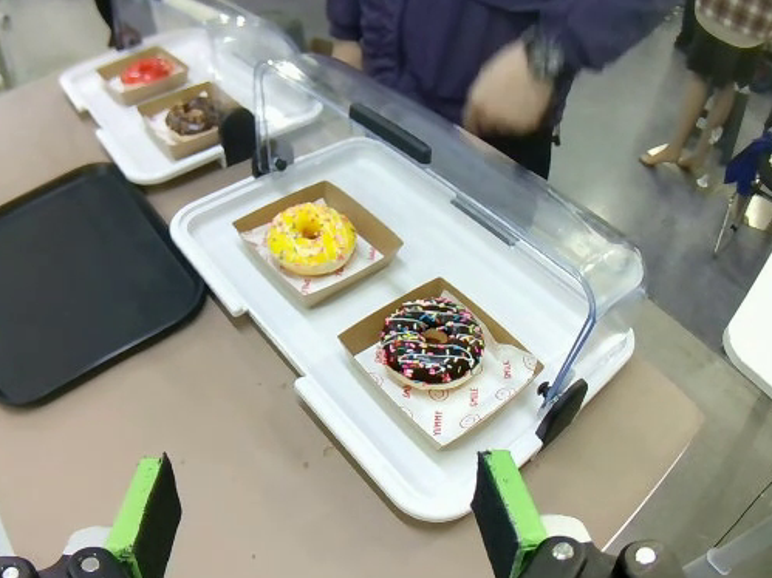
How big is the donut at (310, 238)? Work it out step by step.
Physical span ≈ 9.2 cm
Edges: (266, 239), (355, 239)
Apparent span = 355 - 266 = 89 px
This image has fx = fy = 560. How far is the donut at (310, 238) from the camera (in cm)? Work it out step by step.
Distance from the camera = focal length × physical span / apparent span = 560 × 9.2 / 89 = 57.9 cm
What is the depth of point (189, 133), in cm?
74.3
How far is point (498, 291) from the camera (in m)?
0.585
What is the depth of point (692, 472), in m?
1.286
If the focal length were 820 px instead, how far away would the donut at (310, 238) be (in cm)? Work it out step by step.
Distance from the camera = focal length × physical span / apparent span = 820 × 9.2 / 89 = 84.8 cm
